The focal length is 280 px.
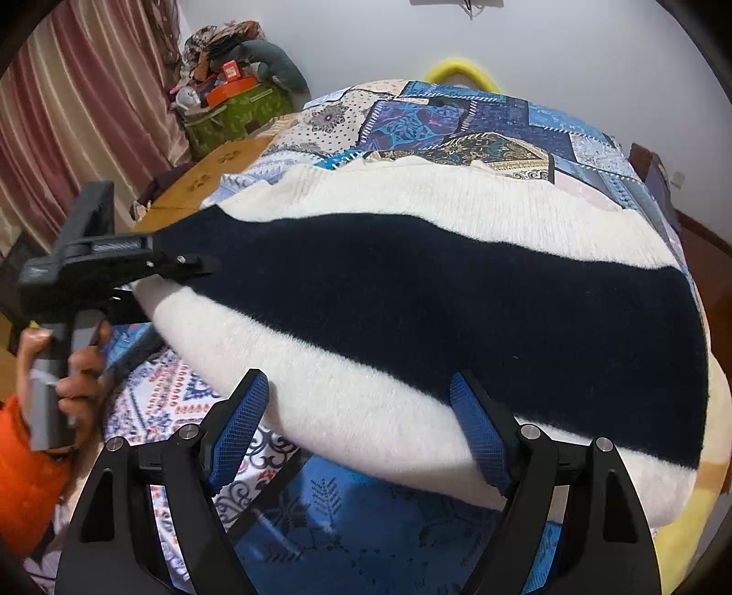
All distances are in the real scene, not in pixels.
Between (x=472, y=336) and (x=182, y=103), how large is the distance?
1992 millimetres

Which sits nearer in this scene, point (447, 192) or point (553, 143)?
point (447, 192)

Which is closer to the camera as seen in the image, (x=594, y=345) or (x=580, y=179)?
(x=594, y=345)

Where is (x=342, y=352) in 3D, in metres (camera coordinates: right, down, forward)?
(-0.006, 0.021, 0.123)

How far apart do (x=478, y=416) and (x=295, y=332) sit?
9.0cm

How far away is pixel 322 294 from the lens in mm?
144

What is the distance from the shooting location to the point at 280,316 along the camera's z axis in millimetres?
141

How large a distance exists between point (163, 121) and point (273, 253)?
1882 mm

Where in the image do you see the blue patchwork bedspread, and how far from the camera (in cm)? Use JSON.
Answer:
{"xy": [457, 119], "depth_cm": 44.4}

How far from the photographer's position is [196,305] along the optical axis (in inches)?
6.12

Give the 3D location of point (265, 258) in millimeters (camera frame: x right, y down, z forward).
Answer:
(-58, -28, 171)

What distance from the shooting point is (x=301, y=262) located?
16.1 cm

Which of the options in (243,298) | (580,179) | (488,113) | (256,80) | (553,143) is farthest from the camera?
(256,80)

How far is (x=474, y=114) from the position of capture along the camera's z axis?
1.451 ft

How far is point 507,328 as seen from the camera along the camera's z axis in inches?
4.39

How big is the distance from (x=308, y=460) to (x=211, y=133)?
1758 millimetres

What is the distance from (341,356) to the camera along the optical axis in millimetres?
122

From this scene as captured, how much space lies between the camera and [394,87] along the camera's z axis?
0.560m
